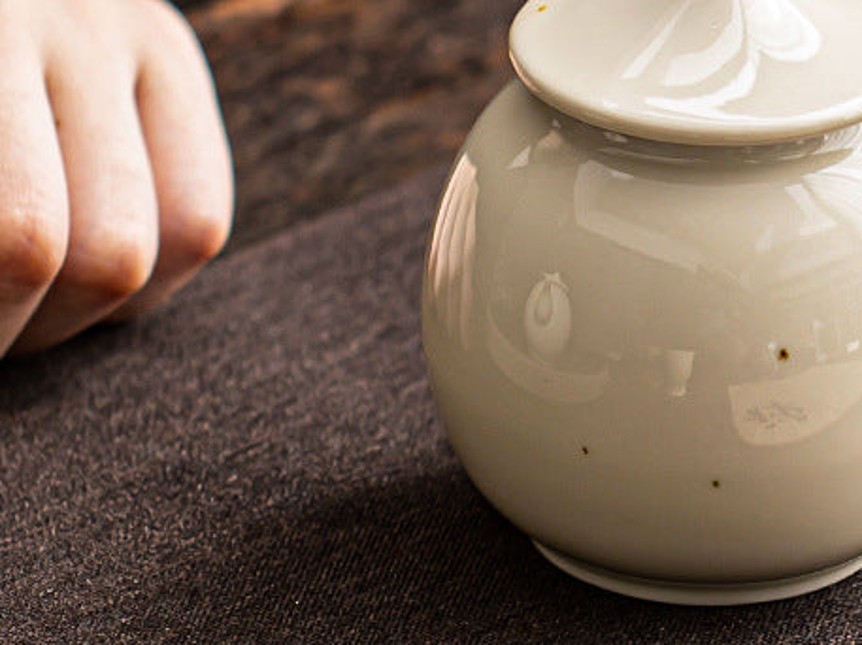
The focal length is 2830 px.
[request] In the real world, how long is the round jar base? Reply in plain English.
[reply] It's 5.6 centimetres long.
